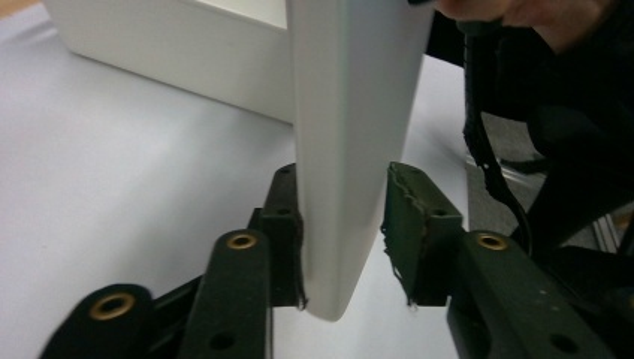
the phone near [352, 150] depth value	3 in.
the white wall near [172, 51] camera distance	11 in.
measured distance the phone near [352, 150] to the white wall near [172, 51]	10 in.
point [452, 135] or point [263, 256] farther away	Point [452, 135].
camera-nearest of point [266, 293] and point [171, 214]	Point [266, 293].
